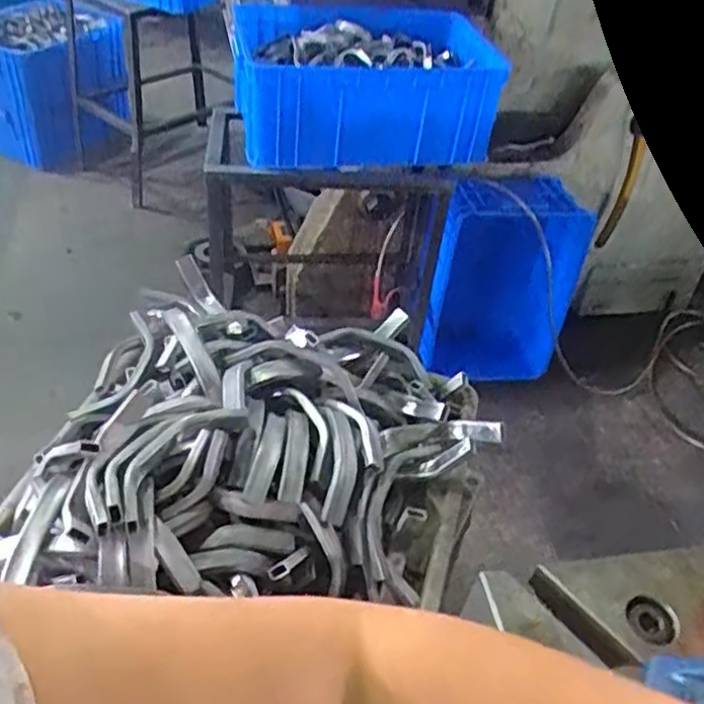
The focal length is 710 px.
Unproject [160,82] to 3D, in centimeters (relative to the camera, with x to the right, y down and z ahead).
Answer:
(-68.2, -95.9, 255.8)

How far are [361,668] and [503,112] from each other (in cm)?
177.7

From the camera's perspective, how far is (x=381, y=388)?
81.4 centimetres

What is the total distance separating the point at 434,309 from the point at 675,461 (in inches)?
28.89

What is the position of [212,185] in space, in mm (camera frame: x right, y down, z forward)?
(-275, -327, 1410)

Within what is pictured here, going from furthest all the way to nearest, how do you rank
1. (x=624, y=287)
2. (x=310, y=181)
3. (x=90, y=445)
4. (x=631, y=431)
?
(x=624, y=287) > (x=631, y=431) > (x=310, y=181) > (x=90, y=445)

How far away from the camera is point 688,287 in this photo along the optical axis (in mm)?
2084

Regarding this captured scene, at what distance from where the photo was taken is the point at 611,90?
1.672m

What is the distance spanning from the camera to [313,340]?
0.762 m

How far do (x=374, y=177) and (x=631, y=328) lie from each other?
95.5 centimetres

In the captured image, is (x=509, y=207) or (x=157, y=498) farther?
(x=509, y=207)

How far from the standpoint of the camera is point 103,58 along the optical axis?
213.5 centimetres

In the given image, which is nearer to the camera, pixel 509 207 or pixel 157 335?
pixel 157 335

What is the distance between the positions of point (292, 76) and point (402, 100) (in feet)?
0.691

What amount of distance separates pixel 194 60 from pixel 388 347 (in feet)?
7.025

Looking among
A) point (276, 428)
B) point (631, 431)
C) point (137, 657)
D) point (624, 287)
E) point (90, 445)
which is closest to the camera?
point (137, 657)

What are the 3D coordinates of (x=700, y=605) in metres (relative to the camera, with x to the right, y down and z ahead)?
(0.241, 0.175, 0.492)

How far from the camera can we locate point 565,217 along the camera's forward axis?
64.86 inches

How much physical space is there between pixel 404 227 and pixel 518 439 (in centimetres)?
59.4

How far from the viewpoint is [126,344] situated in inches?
30.56

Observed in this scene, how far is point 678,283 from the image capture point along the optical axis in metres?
2.075

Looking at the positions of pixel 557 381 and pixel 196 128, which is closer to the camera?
pixel 557 381

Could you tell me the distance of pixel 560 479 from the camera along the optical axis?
175.3cm
